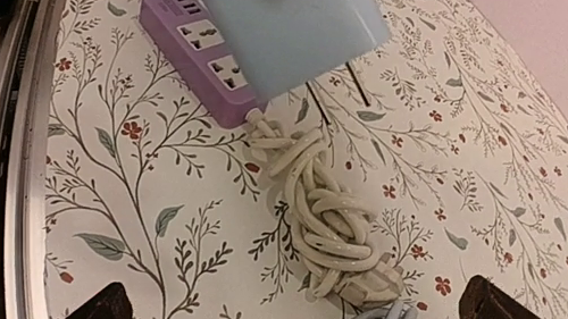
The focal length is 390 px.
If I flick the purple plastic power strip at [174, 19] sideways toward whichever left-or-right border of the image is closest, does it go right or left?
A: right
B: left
B
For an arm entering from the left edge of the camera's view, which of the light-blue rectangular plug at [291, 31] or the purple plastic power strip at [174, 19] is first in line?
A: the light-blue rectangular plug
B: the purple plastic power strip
B
